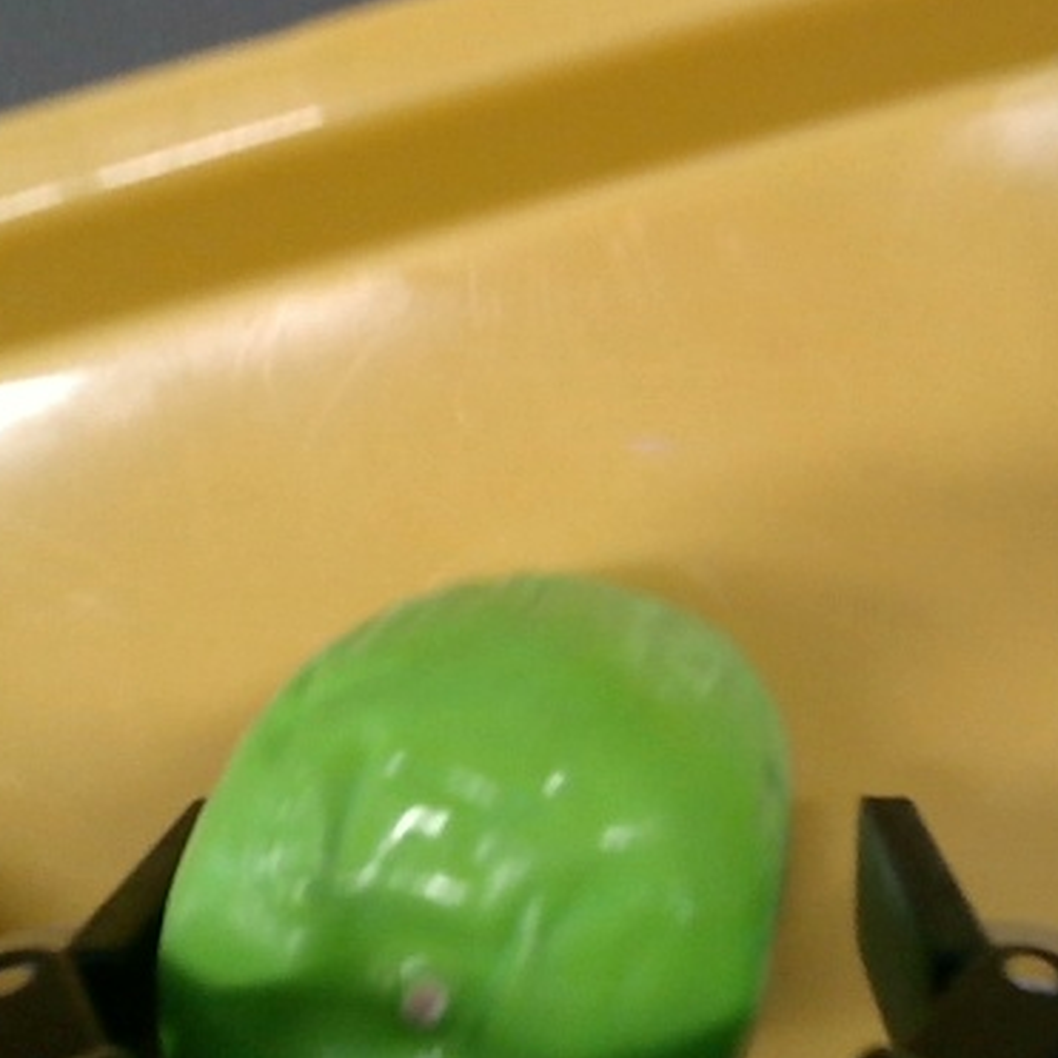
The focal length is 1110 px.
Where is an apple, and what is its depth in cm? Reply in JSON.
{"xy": [480, 876], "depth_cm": 10.7}
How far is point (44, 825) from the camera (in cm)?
17.3
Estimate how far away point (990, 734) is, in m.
0.17
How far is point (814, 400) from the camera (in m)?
0.17
